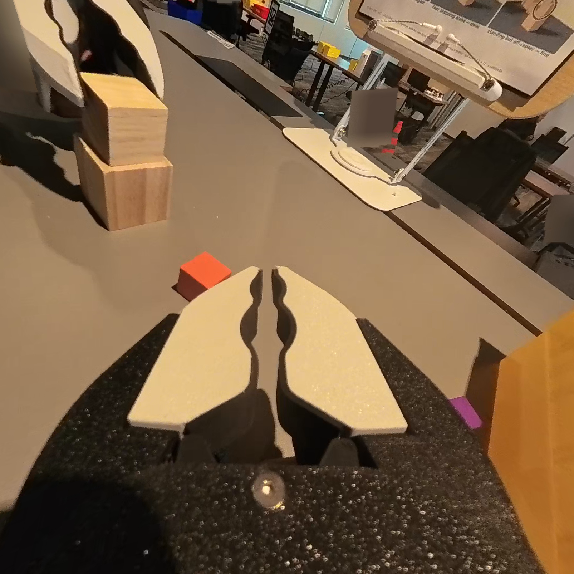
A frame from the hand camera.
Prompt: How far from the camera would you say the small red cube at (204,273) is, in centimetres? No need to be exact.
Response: Approximately 19 cm

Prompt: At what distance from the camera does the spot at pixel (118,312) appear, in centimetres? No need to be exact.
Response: Approximately 18 cm

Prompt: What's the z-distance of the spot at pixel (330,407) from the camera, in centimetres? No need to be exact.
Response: Approximately 7 cm

